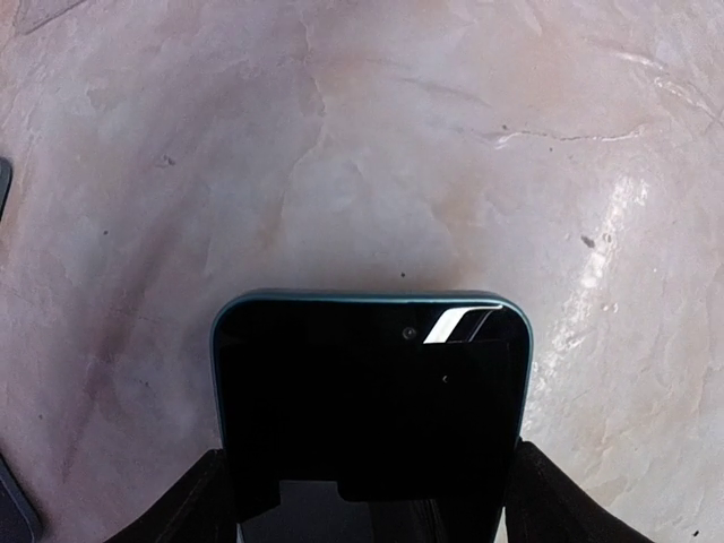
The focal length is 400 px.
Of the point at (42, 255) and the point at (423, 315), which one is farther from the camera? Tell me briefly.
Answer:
Looks like the point at (42, 255).
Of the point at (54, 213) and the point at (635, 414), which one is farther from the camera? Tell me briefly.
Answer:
Looks like the point at (54, 213).
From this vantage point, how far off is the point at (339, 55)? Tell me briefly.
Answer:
12 cm or so.
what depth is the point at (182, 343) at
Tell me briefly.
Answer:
12 cm or so.
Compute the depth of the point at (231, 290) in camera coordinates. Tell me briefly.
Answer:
Depth: 12 cm.
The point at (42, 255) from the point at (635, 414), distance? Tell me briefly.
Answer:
24 cm or so.
